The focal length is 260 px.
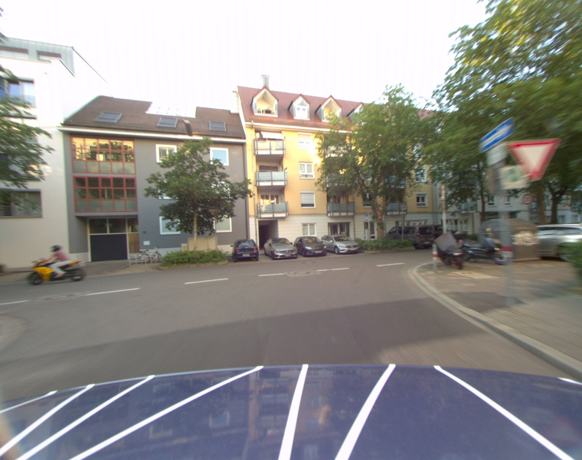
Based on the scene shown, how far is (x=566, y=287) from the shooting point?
19.1 ft

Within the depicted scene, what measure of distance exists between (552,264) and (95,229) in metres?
30.6

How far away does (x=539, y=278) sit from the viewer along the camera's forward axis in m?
6.99

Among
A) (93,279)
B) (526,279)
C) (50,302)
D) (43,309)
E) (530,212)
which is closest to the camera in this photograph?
(526,279)

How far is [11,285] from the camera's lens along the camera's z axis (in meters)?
13.4

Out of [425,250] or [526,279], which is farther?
[425,250]

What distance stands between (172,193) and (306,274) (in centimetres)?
851

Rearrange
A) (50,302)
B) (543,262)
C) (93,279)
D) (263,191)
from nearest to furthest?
1. (50,302)
2. (543,262)
3. (93,279)
4. (263,191)

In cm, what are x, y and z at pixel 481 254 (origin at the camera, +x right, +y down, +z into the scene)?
(769, 101, 984)

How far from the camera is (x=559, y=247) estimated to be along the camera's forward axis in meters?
9.65

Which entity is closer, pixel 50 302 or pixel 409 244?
pixel 50 302

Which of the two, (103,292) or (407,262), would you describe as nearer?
(103,292)

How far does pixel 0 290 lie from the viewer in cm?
1156

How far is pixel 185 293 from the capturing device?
8.26 meters

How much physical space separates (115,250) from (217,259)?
11.4m

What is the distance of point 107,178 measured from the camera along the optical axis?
67.7 ft

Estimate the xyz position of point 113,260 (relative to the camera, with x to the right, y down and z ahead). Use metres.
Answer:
(-14.68, 2.58, 22.26)

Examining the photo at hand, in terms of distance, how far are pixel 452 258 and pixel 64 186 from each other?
25231mm

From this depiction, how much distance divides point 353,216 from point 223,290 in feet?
62.3

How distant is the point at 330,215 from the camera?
24563 millimetres

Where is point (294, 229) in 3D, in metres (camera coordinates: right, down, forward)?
(0.43, -0.02, 24.23)

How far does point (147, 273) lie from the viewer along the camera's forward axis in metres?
15.0

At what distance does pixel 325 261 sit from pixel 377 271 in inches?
185
